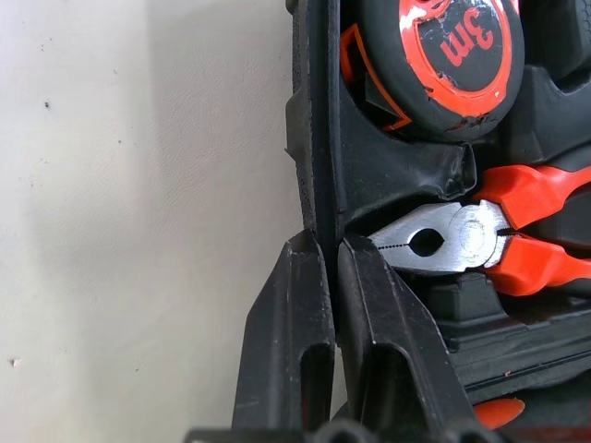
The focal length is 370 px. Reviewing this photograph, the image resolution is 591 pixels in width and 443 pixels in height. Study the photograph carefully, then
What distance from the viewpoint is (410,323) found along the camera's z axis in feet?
0.21

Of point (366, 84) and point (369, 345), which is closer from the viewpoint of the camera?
point (369, 345)

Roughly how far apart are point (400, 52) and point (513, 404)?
0.11 m

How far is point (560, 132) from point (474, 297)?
0.06 m

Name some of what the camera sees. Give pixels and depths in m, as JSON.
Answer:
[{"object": "tape measure", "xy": [452, 45], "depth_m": 0.093}]

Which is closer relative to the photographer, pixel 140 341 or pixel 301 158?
pixel 301 158

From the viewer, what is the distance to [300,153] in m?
0.10

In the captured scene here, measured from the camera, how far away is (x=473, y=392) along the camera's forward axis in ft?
0.35

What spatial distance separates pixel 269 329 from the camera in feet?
0.21

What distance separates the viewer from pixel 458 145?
109mm

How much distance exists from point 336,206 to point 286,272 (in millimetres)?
23

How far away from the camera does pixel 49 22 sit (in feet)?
0.34

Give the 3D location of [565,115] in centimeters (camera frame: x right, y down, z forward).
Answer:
(8.5, -3.4, 11.4)

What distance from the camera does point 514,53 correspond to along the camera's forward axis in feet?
0.34

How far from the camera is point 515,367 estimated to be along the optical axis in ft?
0.37

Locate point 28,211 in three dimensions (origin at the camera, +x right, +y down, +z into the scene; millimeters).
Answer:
(-78, -3, 105)

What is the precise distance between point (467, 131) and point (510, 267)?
0.04 metres

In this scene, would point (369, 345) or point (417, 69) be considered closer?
point (369, 345)
